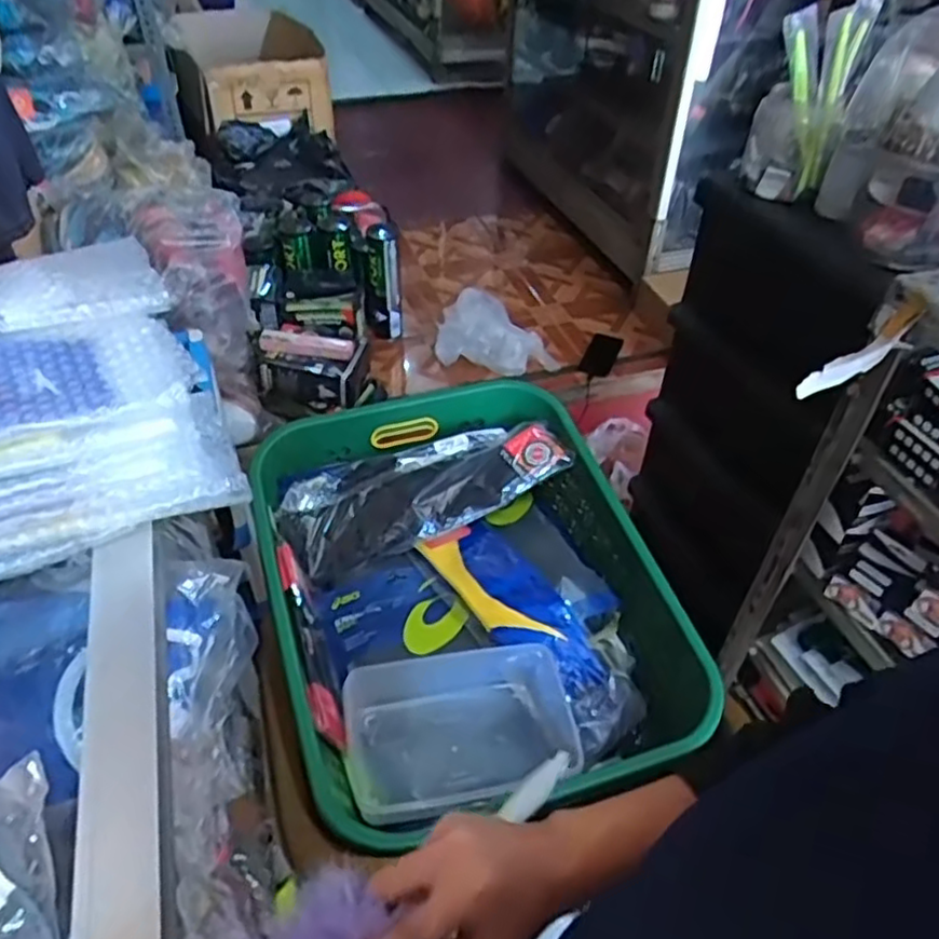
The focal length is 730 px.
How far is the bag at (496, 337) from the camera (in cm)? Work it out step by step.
Opposite edges: (434, 343), (558, 364)
Physical size ≈ 29.2 cm
Size in pixels = √((558 - 434)² + (364 - 343)²) = 126 px
Depth = focal length × physical size / size in pixels = 730 × 29.2 / 126 = 169.2 cm
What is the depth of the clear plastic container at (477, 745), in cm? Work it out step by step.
Opposite edges: (342, 757), (574, 719)
Physical size ≈ 24.6 cm
Size in pixels = √((574 - 342)² + (757 - 719)²) = 235 px
Depth = focal length × physical size / size in pixels = 730 × 24.6 / 235 = 76.4 cm
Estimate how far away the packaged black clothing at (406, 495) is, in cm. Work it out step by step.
Opposite edges: (287, 544), (549, 430)
Physical size ≈ 38.8 cm
Size in pixels = √((549 - 287)² + (544 - 430)²) = 286 px
Depth = focal length × physical size / size in pixels = 730 × 38.8 / 286 = 99.0 cm
